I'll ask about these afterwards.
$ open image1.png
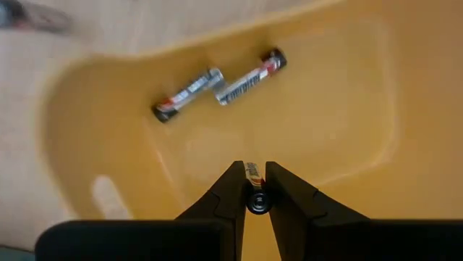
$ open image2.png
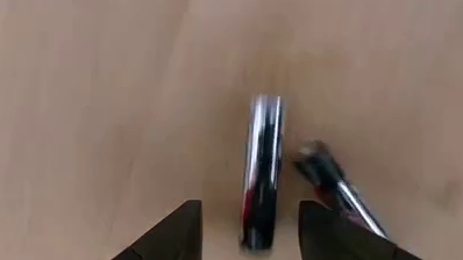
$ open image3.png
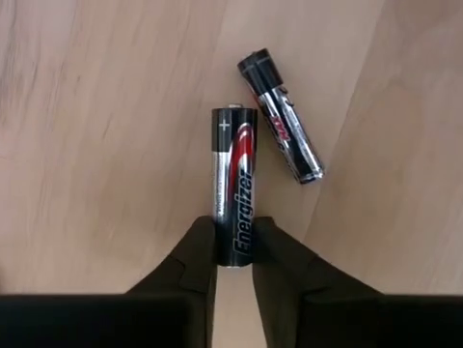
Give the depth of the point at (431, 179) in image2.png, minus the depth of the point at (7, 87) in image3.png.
2.1 centimeters
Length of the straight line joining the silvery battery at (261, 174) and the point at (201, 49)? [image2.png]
3.8 centimeters
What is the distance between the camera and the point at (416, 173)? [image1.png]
20.2 centimeters
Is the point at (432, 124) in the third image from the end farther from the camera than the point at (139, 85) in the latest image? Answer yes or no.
yes
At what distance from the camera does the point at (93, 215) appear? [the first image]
17.8 centimeters
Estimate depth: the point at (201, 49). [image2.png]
10.3 centimeters
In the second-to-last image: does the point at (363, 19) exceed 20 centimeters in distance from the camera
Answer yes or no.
no
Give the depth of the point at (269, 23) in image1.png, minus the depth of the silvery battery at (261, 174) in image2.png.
5.0 centimeters
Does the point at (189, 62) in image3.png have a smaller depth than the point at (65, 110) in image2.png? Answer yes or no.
yes
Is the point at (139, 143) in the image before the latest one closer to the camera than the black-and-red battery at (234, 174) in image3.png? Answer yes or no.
no
